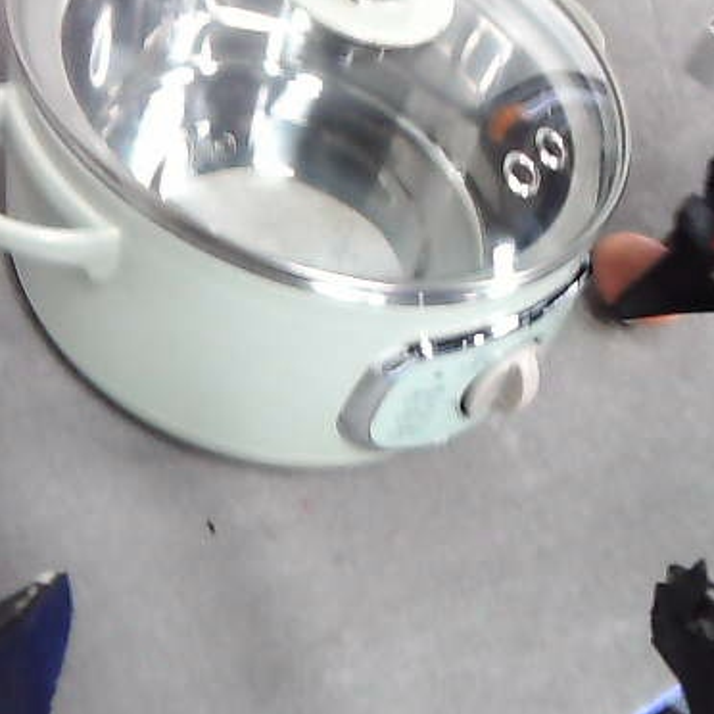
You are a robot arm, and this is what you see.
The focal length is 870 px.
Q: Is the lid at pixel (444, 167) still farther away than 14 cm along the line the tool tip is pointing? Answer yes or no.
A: yes
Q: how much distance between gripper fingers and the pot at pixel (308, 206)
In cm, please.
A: 36.6
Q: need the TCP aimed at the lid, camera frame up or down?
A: up
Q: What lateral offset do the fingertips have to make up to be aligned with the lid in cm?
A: 3.9 right
